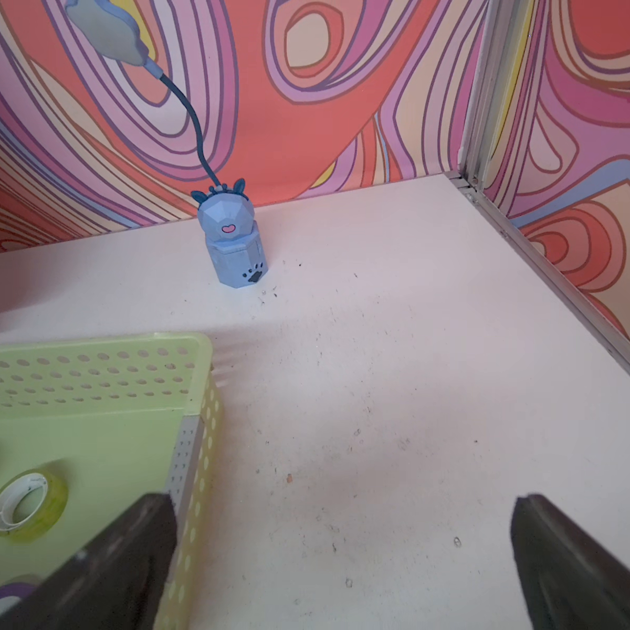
Question: Along the gripper's pointing direction, would the box @ x=41, y=370 lie beyond a 76mm advance?
Answer: yes

Question: Side offset from my fingertips to the box @ x=41, y=370? Tell me briefly.
Answer: Looks like 244mm left.

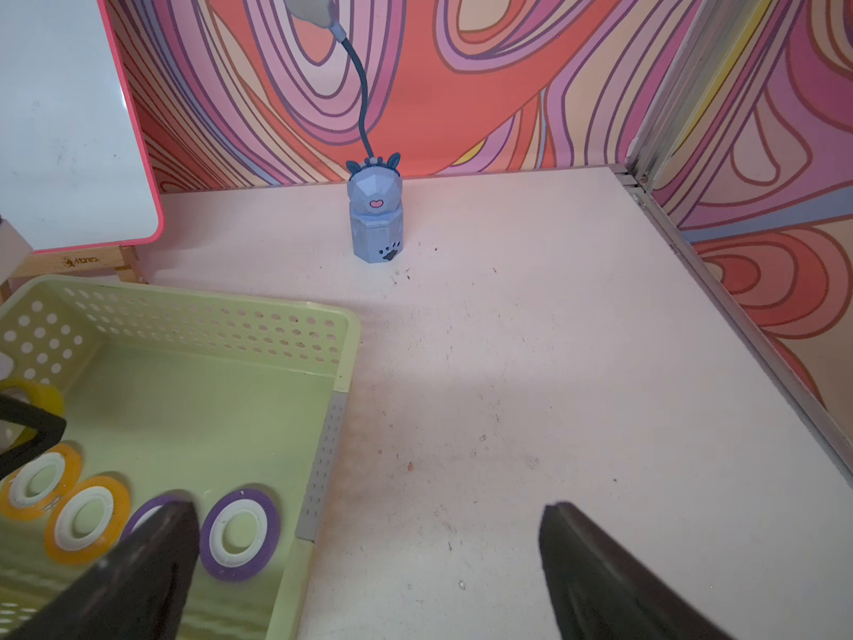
Question: Along the gripper's pointing direction, would the box @ x=212, y=322 lie beyond a 500mm advance?
Answer: no

Question: Side offset from my fingertips to the box @ x=212, y=322? Tell me briefly.
Answer: Looks like 145mm left.

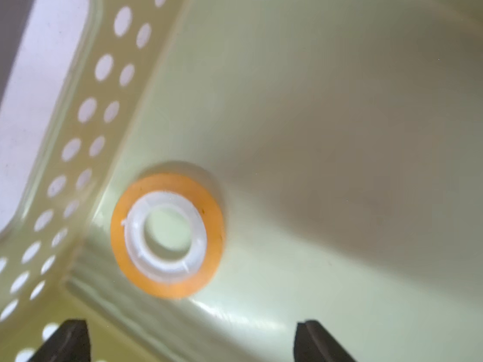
Question: Along the gripper's pointing direction, would the storage box @ x=379, y=93 lie beyond a 90mm advance?
Answer: no

Question: Side offset from my fingertips to the storage box @ x=379, y=93? Tell me briefly.
Answer: Looks like 69mm right.

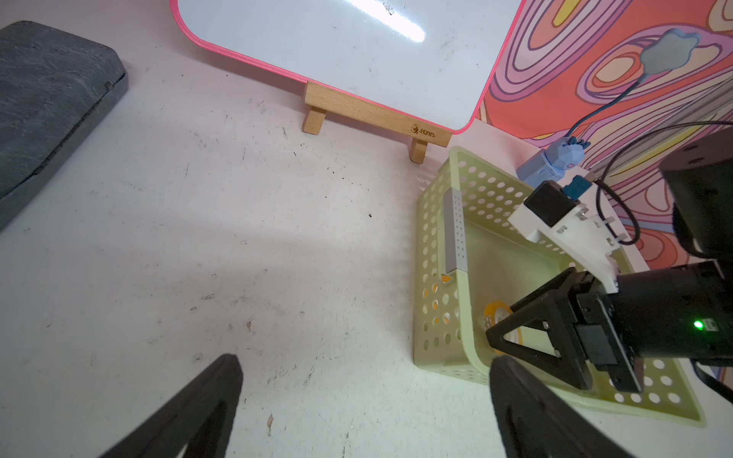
Question: Along the gripper's pointing direction, would the storage box @ x=432, y=245 lie beyond a 400mm advance?
Answer: no

Question: Side offset from my fingertips to the storage box @ x=432, y=245? Tell me briefly.
Answer: Looks like 66mm right.

